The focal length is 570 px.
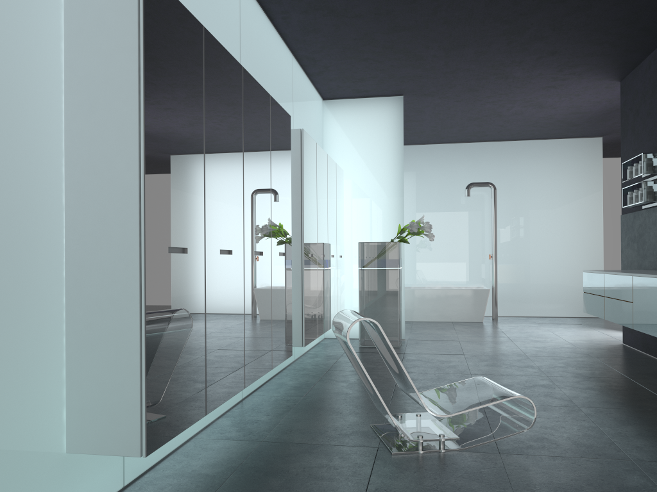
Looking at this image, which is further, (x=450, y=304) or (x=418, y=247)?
(x=418, y=247)

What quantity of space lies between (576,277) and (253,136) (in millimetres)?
9785

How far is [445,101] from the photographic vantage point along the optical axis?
9167 mm

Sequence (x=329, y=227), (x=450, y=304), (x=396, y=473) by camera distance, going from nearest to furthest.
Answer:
(x=396, y=473) → (x=329, y=227) → (x=450, y=304)

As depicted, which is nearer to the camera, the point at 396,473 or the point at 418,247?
the point at 396,473

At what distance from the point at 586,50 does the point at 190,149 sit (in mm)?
5884

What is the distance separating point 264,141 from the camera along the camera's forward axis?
438cm

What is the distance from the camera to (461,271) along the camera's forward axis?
12351 millimetres

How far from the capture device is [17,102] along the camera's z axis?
232cm

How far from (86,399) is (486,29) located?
5669mm

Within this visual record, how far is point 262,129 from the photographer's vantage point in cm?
433

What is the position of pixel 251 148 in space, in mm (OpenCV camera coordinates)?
(-550, -791, 4079)

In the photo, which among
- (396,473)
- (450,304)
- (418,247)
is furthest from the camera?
(418,247)

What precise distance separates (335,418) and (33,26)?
130 inches

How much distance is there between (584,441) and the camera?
3827 millimetres

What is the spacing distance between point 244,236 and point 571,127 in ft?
30.2

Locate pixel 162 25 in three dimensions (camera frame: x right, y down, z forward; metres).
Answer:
(-0.79, -1.11, 2.72)

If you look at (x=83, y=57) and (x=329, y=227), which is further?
(x=329, y=227)

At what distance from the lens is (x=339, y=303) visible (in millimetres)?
7930

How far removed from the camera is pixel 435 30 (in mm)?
6321

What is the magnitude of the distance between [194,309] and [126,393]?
2.09ft

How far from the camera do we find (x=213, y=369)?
3325mm

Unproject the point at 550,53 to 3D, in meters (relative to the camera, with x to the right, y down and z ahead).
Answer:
(2.76, -2.55, 7.06)
